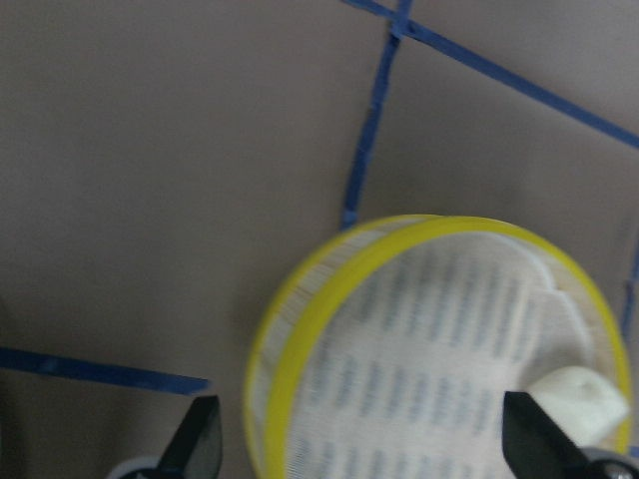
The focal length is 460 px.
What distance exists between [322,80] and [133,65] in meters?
0.103

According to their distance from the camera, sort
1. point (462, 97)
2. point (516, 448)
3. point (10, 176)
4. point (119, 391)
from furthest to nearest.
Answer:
1. point (462, 97)
2. point (119, 391)
3. point (10, 176)
4. point (516, 448)

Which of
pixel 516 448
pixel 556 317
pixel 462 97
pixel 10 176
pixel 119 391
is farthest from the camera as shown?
pixel 462 97

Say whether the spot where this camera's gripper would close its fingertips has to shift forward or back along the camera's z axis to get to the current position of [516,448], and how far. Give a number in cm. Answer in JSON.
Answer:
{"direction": "back", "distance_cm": 2.4}

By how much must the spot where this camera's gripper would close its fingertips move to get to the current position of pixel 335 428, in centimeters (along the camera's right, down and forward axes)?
(-0.5, 4.3, 8.8)

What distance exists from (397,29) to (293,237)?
5.61 inches

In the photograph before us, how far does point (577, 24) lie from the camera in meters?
0.328

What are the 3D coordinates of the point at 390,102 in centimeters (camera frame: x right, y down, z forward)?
(4.2, -8.6, 28.5)

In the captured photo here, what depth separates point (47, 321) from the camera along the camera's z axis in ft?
0.762

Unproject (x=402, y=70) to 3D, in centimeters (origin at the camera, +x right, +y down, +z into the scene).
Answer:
(5.0, -10.6, 28.6)

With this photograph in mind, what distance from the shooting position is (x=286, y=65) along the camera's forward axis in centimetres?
26.3

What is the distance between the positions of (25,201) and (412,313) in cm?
20.8

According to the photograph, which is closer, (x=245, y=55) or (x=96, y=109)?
(x=96, y=109)

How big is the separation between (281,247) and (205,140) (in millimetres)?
73

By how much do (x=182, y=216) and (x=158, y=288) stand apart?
0.135ft

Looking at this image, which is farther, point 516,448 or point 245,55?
point 245,55

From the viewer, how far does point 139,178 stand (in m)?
0.242

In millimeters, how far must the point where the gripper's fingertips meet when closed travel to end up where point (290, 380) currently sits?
51

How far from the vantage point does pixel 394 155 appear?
288 millimetres

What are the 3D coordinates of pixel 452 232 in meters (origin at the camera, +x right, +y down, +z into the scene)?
(0.065, -0.005, 0.230)

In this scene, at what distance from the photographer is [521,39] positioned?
0.313 meters

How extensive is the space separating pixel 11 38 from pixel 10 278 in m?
0.116

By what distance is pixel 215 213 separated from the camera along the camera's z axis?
256 mm

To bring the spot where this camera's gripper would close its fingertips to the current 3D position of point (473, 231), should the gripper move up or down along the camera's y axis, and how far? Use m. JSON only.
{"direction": "up", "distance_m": 0.063}

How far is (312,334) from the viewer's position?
0.205m

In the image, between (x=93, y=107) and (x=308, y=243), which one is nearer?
(x=93, y=107)

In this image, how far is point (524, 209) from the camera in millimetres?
322
